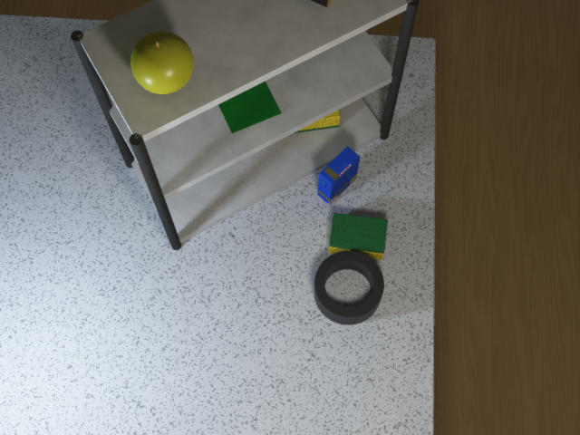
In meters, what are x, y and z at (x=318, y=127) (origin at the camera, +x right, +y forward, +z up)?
(0.048, 1.447, 0.152)

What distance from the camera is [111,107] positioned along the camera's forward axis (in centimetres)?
126.4

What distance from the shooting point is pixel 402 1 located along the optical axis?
1.110 m

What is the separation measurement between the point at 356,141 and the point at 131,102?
0.497 metres

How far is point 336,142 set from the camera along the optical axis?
1.448 meters

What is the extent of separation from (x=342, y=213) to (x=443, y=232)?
895 mm

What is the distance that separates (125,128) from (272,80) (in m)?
0.228

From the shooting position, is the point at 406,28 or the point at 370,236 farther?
the point at 370,236

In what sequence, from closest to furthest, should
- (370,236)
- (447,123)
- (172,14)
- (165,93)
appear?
1. (165,93)
2. (172,14)
3. (370,236)
4. (447,123)

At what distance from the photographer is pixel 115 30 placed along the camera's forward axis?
43.13 inches

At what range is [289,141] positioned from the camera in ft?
4.753

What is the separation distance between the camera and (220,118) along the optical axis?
1.257m

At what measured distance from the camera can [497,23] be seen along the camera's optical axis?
2.488 meters

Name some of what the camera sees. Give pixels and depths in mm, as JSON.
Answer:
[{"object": "tile", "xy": [249, 108], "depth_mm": 1260}]

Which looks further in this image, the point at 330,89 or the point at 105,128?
the point at 105,128

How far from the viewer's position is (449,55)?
2449mm

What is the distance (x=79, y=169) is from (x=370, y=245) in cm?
50.6

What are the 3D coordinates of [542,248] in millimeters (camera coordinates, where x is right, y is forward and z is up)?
(657, 2236, -81)
